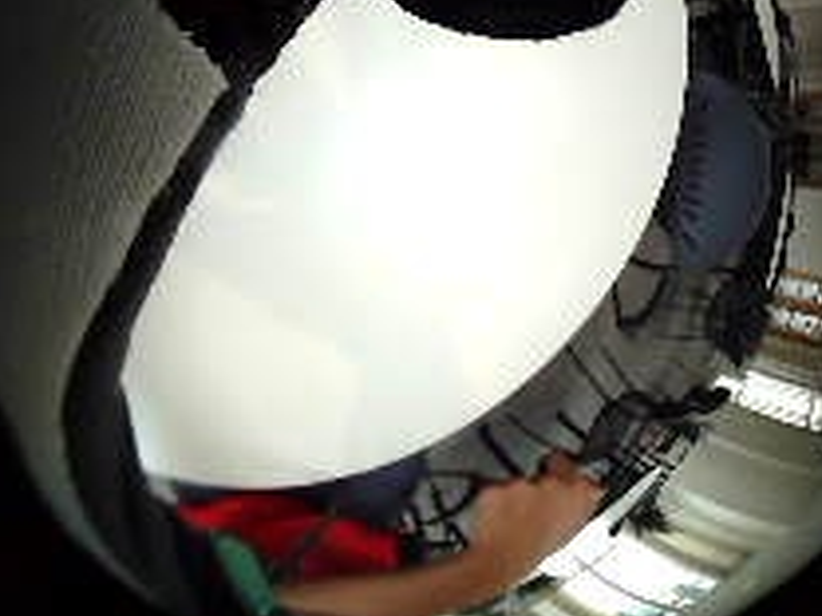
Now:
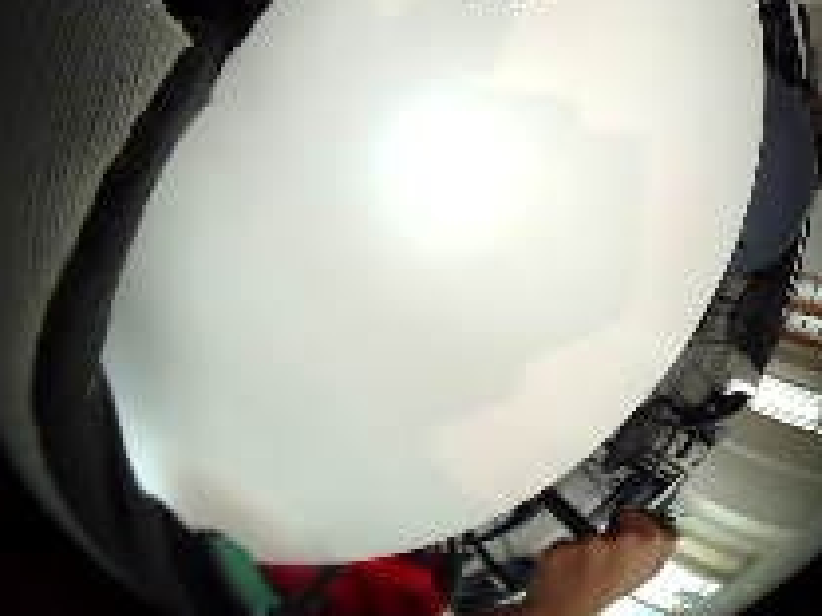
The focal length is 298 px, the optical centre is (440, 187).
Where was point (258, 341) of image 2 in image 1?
[218, 286]
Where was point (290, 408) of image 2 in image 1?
[230, 325]
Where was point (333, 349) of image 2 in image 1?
[253, 294]
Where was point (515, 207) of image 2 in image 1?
[350, 232]
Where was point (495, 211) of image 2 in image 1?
[338, 233]
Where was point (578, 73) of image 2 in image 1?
[401, 154]
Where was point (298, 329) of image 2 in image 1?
[237, 281]
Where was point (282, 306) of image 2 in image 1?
[230, 269]
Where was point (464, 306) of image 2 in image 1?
[320, 281]
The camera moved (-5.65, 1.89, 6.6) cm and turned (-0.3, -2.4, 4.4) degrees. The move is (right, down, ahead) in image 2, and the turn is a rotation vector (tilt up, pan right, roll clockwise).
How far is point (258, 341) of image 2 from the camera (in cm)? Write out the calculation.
Match in image 1: (218, 286)
Lens distortion: too large to triangulate
Estimated depth ≈ 6.0 cm
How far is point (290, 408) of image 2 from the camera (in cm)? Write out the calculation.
Match in image 1: (230, 325)
Lens distortion: too large to triangulate
Estimated depth ≈ 6.2 cm
